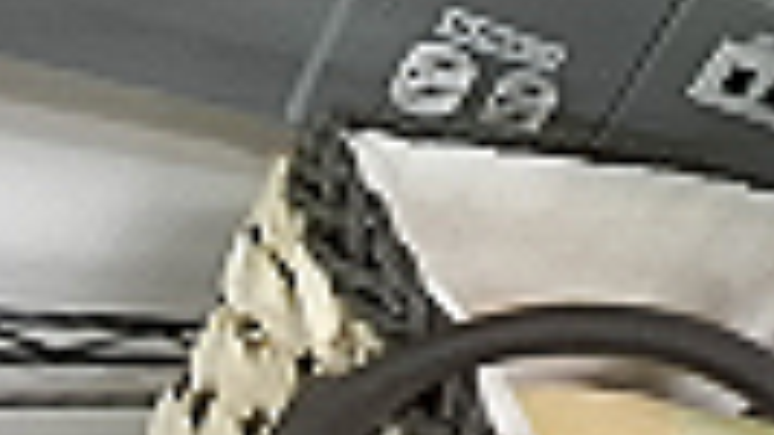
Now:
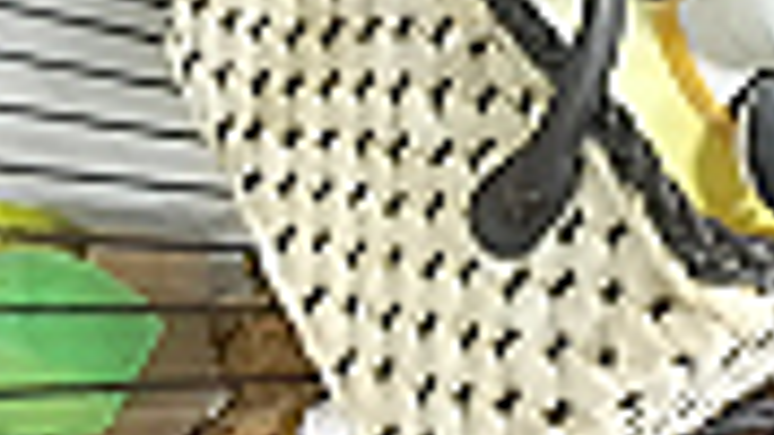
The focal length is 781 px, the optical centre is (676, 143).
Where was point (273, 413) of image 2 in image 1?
out of view
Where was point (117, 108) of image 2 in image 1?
out of view
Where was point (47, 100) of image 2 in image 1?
out of view
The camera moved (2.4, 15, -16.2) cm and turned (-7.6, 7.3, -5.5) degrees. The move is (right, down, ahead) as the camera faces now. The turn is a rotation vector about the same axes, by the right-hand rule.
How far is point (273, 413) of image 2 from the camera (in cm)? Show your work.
Same point in image 1: out of view, so can't triangulate
Depth: about 54.0 cm
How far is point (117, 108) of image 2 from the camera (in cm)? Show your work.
Same point in image 1: out of view, so can't triangulate
Depth: about 56.1 cm
